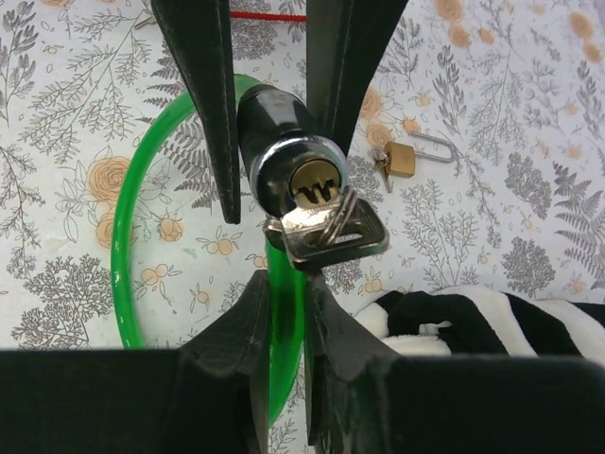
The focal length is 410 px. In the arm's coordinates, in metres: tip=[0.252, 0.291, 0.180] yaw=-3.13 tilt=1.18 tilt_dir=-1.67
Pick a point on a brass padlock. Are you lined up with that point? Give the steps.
Brass padlock: at (400, 167)
Where the gripper would land if it went straight down: (289, 281)
Error right in the picture ~ 0.148 m
Error up in the picture ~ 0.137 m
Picture right, in the arm's axes = (cos(yaw), sin(yaw)) = (cos(-3.13), sin(-3.13)) = (-1.000, -0.012)
Picture up, in the arm's axes = (-sin(yaw), cos(yaw)) = (0.012, -1.000)
Move = error right * picture right + error up * picture up = 0.148 * (-1.000, -0.012) + 0.137 * (0.012, -1.000) = (-0.146, -0.139) m
Goal = tip + move = (0.252, 0.291) + (-0.146, -0.139) = (0.106, 0.152) m
Length of the move = sqrt((-0.146)**2 + (-0.139)**2) = 0.202 m
Lined up (within 0.02 m)? 0.202 >= 0.02, so no
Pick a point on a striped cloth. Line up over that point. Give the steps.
Striped cloth: at (469, 319)
Where the gripper would land if it went straight down: (289, 281)
Error right in the picture ~ 0.166 m
Error up in the picture ~ -0.002 m
Picture right, in the arm's axes = (cos(yaw), sin(yaw)) = (cos(-3.13), sin(-3.13)) = (-1.000, -0.012)
Picture up, in the arm's axes = (-sin(yaw), cos(yaw)) = (0.012, -1.000)
Move = error right * picture right + error up * picture up = 0.166 * (-1.000, -0.012) + (-0.002) * (0.012, -1.000) = (-0.166, 0.000) m
Goal = tip + move = (0.252, 0.291) + (-0.166, 0.000) = (0.086, 0.291) m
Length of the move = sqrt((-0.166)**2 + 0.000**2) = 0.166 m
Lined up before the move (within 0.02 m)? 0.166 >= 0.02, so no
